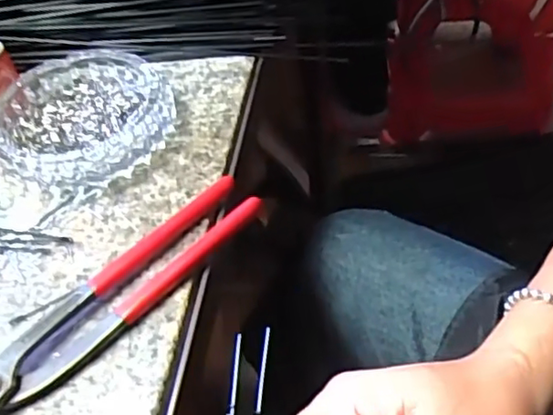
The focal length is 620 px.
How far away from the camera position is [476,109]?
4.850 feet

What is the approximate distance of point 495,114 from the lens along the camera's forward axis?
1497 millimetres

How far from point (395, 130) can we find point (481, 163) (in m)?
0.282

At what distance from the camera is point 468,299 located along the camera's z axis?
0.475m

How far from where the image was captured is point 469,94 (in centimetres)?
144.1

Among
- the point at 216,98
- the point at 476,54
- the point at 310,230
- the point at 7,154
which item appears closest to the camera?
the point at 7,154

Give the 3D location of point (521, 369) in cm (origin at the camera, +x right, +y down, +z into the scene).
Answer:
(10.3, 6.8, 26.4)

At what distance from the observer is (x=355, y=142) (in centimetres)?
145.8

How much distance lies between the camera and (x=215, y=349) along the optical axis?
3.904ft

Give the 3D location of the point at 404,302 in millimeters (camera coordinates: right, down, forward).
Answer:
(101, 74, 489)

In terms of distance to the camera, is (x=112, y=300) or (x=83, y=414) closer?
(x=83, y=414)

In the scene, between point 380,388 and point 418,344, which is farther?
point 418,344

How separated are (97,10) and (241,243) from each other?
2.463ft

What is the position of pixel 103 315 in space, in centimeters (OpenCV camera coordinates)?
(-9.7, 6.0, 34.9)

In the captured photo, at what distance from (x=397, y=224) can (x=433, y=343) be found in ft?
0.365

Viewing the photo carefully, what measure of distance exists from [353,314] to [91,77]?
0.279 m

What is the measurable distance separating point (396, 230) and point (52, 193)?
0.279m

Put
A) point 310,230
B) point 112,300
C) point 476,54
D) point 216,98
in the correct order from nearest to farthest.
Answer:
1. point 112,300
2. point 216,98
3. point 310,230
4. point 476,54

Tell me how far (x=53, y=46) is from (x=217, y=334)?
0.806m

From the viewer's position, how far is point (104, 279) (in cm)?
35.6

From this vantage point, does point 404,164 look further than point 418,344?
Yes

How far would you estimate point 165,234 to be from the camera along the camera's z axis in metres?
0.378

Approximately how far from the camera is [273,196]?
1200 millimetres
